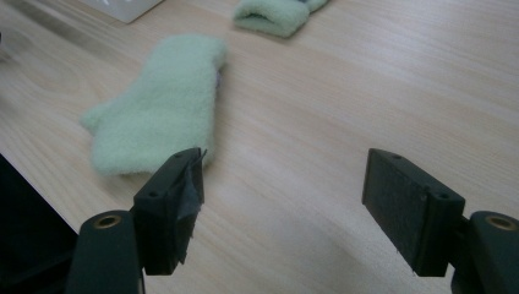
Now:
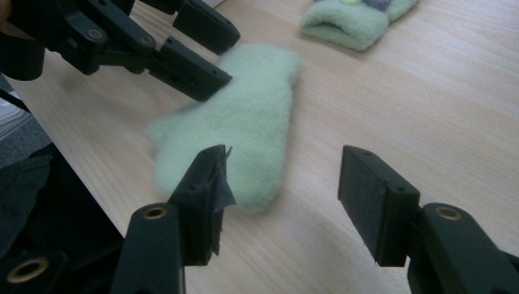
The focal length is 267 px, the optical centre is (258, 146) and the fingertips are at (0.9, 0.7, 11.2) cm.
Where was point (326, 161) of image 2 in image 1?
[255, 132]
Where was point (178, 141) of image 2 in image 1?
[111, 124]
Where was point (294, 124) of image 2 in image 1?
[225, 103]
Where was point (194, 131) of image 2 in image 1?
[126, 113]
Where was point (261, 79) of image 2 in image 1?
[189, 62]
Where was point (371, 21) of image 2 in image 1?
[291, 10]
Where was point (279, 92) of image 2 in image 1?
[204, 71]
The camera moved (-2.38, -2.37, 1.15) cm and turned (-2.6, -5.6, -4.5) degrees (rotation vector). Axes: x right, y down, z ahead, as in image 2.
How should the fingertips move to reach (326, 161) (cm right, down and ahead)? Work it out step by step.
Same point in image 1: (255, 132)
Lens distortion: small
Without the rotation = (255, 132) rotated by (2.6, 5.6, 4.5) degrees = (283, 121)
Shift in x = 283 - 326 = -43 px
Pixels from centre = 283 - 258 = 25 px
Depth = (focal length * move right - pixels from centre * move ahead) / shift = (267 * (-2.38) - 25 * 1.15) / (-43) = (-635.46 - 28.75) / (-43) = -664.21 / (-43) = 15.4 cm
Right of the camera = (x - centre x) * depth / focal length = (326 - 258) * 15.4 / 267 = 3.9 cm
Down from the camera = (y - centre y) * depth / focal length = (161 - 146) * 15.4 / 267 = 0.9 cm
From the fingertips = (right, down, depth) - fingertips = (3.9, 0.9, 15.4) - (0.9, 0.7, 11.2) = (3.0, 0.2, 4.2) cm
Would the fingertips close on that exact spot? no
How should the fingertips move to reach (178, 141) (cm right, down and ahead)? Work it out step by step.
Same point in image 1: (111, 124)
Lens distortion: small
Without the rotation = (111, 124) rotated by (2.6, 5.6, 4.5) degrees = (145, 103)
Shift in y = 103 - 141 = -38 px
Pixels from centre = 103 - 146 = -43 px
Depth = (focal length * move down - pixels from centre * move ahead) / shift = (267 * (-2.37) - (-43) * 1.15) / (-38) = (-632.79 - (-49.45)) / (-38) = -583.34 / (-38) = 15.4 cm
Right of the camera = (x - centre x) * depth / focal length = (178 - 258) * 15.4 / 267 = -4.6 cm
Down from the camera = (y - centre y) * depth / focal length = (141 - 146) * 15.4 / 267 = -0.3 cm
From the fingertips = (right, down, depth) - fingertips = (-4.6, -0.3, 15.4) - (0.9, 0.7, 11.2) = (-5.5, -1.0, 4.2) cm
Would the fingertips close on that exact spot? no
